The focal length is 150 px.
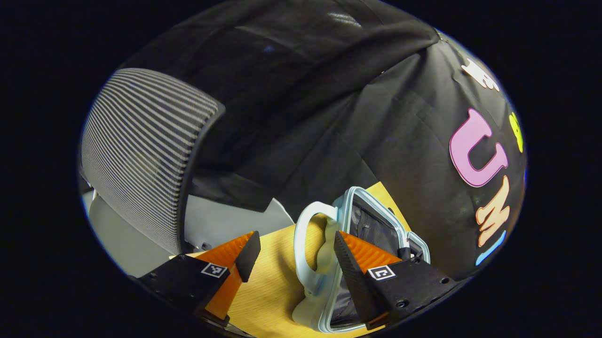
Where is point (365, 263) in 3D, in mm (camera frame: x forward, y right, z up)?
(77, 44, -71)

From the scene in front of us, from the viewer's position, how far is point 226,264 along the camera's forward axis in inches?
2.84

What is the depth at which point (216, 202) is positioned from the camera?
0.842 meters

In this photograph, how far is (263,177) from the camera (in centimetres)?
81.2

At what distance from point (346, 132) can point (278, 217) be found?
791mm

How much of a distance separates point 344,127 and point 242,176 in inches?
23.61

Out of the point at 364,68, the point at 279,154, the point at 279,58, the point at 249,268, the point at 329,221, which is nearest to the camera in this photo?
the point at 249,268

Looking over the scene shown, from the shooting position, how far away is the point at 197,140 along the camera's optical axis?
8.9 centimetres

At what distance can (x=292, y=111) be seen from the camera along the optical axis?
545 mm

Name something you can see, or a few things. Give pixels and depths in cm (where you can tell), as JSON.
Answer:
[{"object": "mesh-backed office chair", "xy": [141, 155]}, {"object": "black cloth wall", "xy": [329, 117], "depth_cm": 62.8}, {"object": "wooden table", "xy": [273, 291]}, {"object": "pale blue suitcase", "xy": [371, 220], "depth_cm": 26.4}]

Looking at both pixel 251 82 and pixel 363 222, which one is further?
pixel 251 82

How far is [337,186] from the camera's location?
78.8 centimetres

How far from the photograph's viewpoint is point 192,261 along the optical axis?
0.059 m

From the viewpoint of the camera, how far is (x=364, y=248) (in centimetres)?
9.9

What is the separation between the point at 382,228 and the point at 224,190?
2.670ft

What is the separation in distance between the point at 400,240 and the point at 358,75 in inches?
26.10

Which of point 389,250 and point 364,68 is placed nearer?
point 389,250

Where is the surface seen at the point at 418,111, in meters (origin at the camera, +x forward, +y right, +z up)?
(0.459, 0.516, 0.297)
